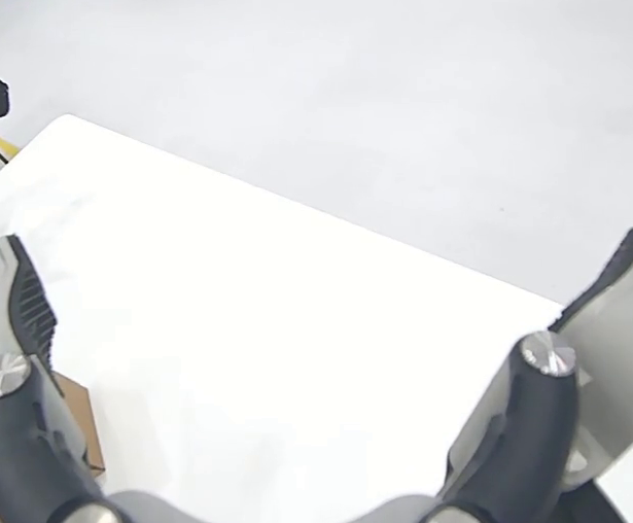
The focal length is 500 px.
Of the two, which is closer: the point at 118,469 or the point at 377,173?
the point at 118,469

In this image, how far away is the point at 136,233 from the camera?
1.748ft

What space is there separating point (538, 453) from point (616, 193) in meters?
1.148

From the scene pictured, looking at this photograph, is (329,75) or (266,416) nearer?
(266,416)

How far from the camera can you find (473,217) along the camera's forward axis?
3.702 ft

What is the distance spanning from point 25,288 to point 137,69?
2.337 m

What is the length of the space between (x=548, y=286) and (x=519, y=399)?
0.998 m

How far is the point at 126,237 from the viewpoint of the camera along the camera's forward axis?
535mm

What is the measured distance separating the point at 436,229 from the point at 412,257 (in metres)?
0.790

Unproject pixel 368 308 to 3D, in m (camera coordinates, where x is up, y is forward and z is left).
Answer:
(-0.032, 0.379, -0.040)

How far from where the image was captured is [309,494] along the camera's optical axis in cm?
32.6

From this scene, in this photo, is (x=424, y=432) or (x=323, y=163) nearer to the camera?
(x=424, y=432)

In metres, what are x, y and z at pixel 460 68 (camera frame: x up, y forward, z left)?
(0.587, 1.420, -0.437)

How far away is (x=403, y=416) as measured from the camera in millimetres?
329

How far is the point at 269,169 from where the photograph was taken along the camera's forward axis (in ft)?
4.817

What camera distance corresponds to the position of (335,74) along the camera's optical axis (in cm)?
162.0

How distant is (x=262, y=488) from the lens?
33.9 centimetres

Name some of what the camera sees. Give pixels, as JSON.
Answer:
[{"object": "carton", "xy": [84, 419]}]
